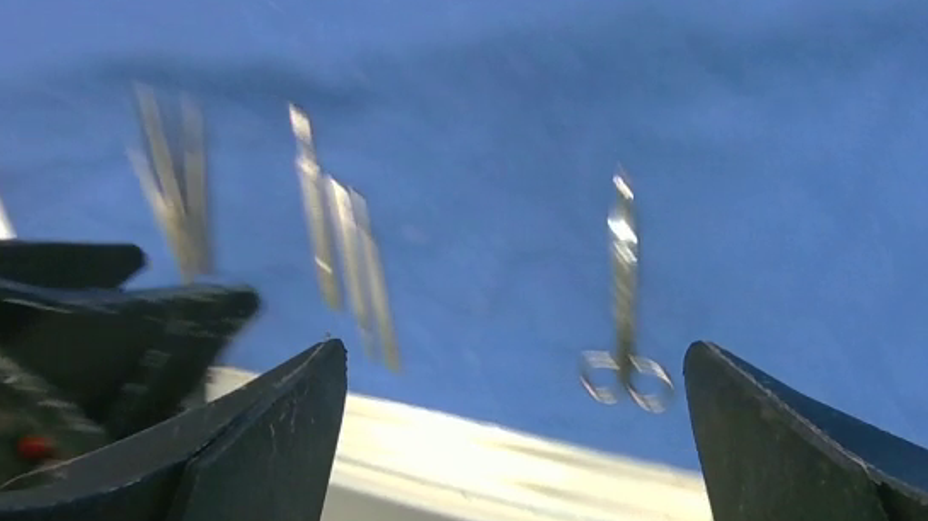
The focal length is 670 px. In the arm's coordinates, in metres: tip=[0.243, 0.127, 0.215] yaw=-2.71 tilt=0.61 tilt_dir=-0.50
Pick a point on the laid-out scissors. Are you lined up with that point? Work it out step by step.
Laid-out scissors: pixel (622, 361)
Where the gripper would land if lowered straight down: (679, 158)
Gap right in the picture ≈ -0.023 m
Gap up in the picture ≈ -0.119 m
Picture right, in the arm's axes = (cos(yaw), sin(yaw)) = (cos(-2.71), sin(-2.71)) = (-0.908, -0.418)
Picture up, in the arm's axes = (-sin(yaw), cos(yaw)) = (0.418, -0.908)
Move = gap right * picture right + gap up * picture up = -0.023 * (-0.908, -0.418) + (-0.119) * (0.418, -0.908) = (-0.029, 0.118) m
Target = tip + move = (0.243, 0.127) + (-0.029, 0.118) = (0.214, 0.245) m
Distance to move = sqrt((-0.029)^2 + 0.118^2) = 0.122 m
Lined up (within 0.02 m)? 0.122 >= 0.02, so no
